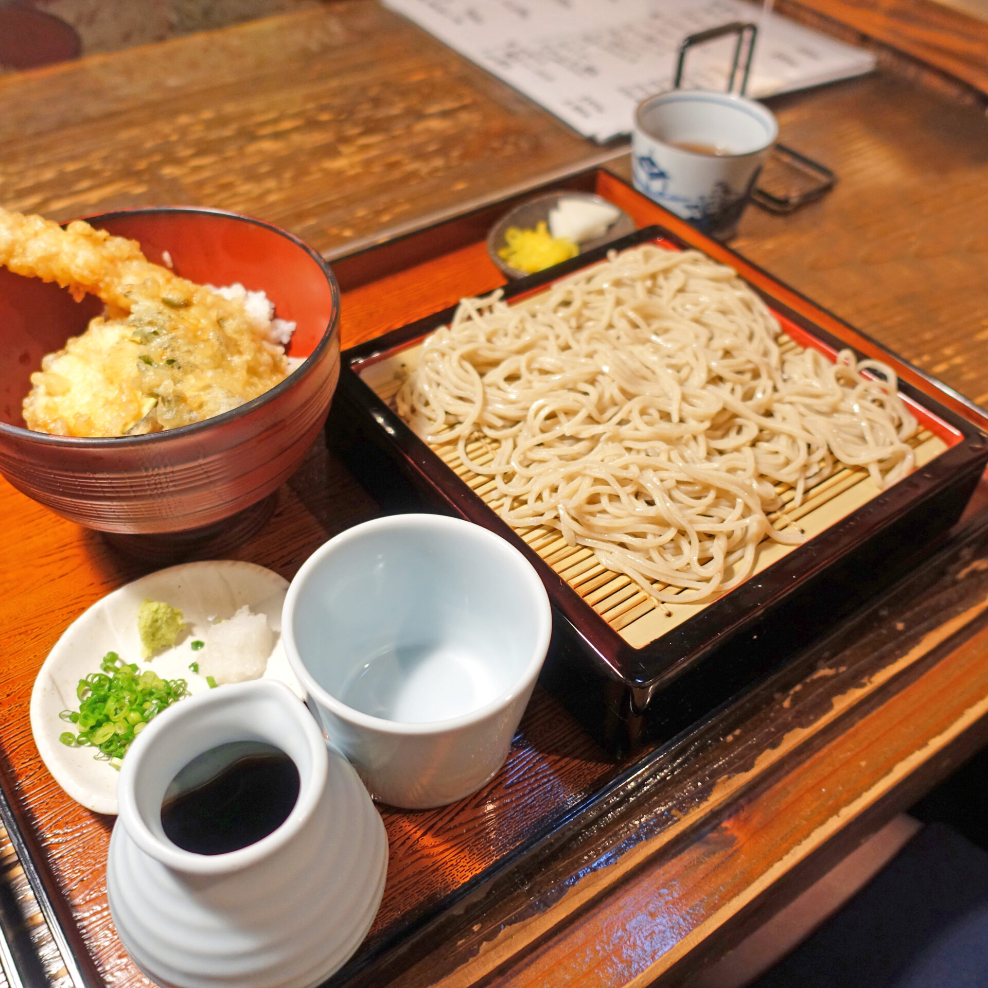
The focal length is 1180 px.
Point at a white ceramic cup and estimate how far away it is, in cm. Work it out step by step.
Pixel: (418, 652)
Edges: (402, 516), (438, 804)
Apparent span = sqrt((438 - 402)^2 + (804 - 516)^2) = 290 px
Actual span: about 8.8 cm
Distance from the camera = focal length * actual span / apparent span = 1180 * 8.8 / 290 = 35.8 cm
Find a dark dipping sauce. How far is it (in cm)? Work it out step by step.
Pixel: (229, 797)
Edges: (164, 830), (295, 765)
Apparent span = sqrt((295 - 164)^2 + (830 - 765)^2) = 146 px
Actual span: about 3.9 cm
Distance from the camera = focal length * actual span / apparent span = 1180 * 3.9 / 146 = 31.5 cm
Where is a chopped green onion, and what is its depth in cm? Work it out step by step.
Pixel: (118, 706)
Edges: (64, 744), (184, 680)
Apparent span = sqrt((184 - 64)^2 + (744 - 680)^2) = 136 px
Actual span: about 4.2 cm
Distance from the camera = focal length * actual span / apparent span = 1180 * 4.2 / 136 = 36.4 cm
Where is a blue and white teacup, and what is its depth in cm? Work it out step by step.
Pixel: (701, 154)
Edges: (667, 93), (736, 229)
Apparent span = sqrt((736 - 667)^2 + (229 - 93)^2) = 153 px
Actual span: about 7.4 cm
Distance from the camera = focal length * actual span / apparent span = 1180 * 7.4 / 153 = 57.1 cm
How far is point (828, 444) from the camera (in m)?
0.430
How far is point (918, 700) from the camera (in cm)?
40.0
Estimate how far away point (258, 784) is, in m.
0.318
